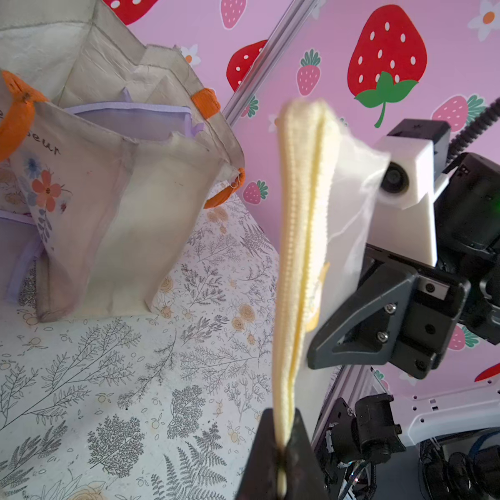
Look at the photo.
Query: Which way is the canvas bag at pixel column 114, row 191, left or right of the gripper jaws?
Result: left
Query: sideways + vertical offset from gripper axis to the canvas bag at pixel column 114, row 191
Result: left: 15.8 cm, up: 2.3 cm
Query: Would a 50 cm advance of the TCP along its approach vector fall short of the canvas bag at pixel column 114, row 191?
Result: no
